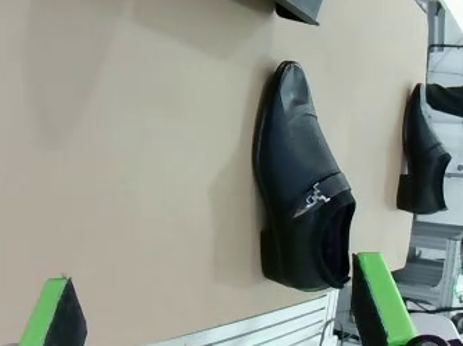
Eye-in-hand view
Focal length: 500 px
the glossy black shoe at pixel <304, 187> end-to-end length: 27 centimetres
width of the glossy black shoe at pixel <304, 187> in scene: 10 centimetres
